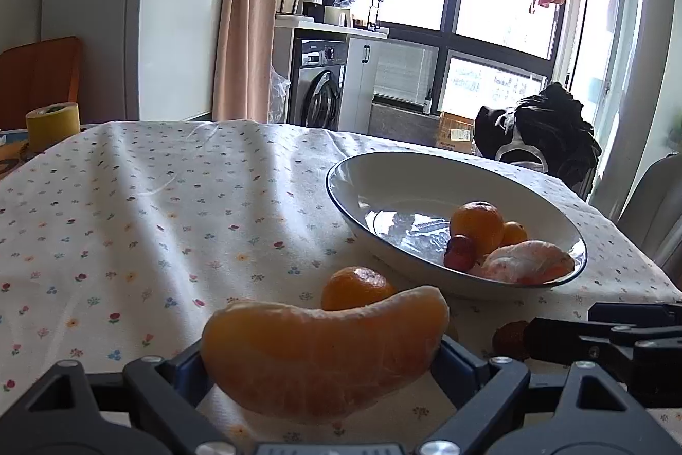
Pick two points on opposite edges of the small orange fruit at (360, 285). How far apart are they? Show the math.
True size ≈ 3.3 cm
Edges: (322, 292), (387, 281)
Size in the image = √((387 − 322)² + (292 − 281)²) = 66 px
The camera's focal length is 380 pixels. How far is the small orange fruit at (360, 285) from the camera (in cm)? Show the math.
Depth = focal length × true size ÷ size in the image = 380 × 3.3 ÷ 66 = 19.0 cm
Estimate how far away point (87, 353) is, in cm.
15.9
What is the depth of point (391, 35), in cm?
250.4
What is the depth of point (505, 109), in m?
1.192
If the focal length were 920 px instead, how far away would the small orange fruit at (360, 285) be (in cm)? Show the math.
Depth = focal length × true size ÷ size in the image = 920 × 3.3 ÷ 66 = 46.0 cm
